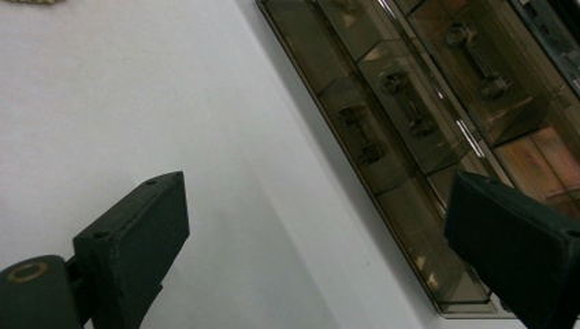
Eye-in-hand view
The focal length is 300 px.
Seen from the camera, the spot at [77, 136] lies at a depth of 109 mm.
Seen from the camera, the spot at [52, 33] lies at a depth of 119 mm.
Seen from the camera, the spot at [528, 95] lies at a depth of 115 mm.
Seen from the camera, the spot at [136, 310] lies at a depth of 66 mm.
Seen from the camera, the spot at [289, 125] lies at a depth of 170 mm.
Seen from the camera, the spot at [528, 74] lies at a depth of 113 mm.
